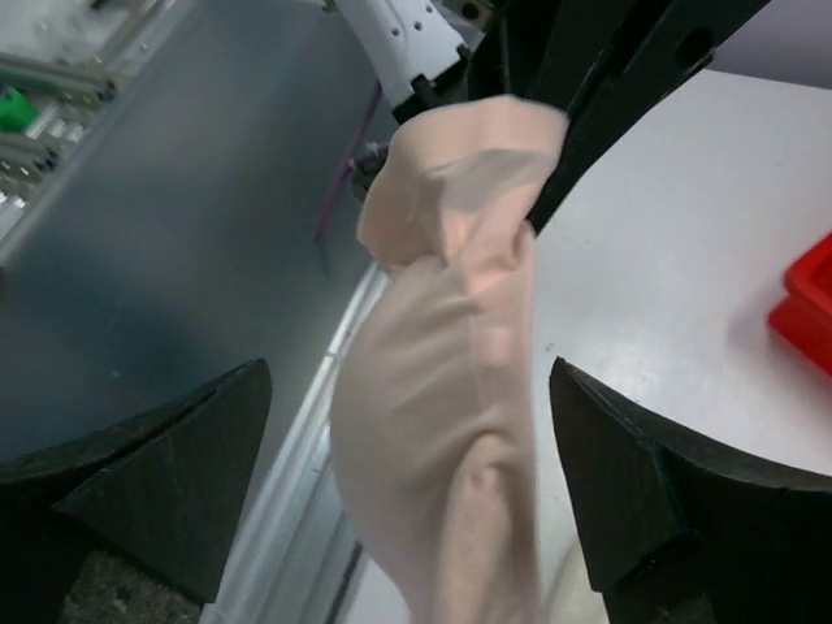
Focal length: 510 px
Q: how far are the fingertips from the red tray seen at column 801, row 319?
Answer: 15.4 inches
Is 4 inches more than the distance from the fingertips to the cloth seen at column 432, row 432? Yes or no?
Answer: Yes
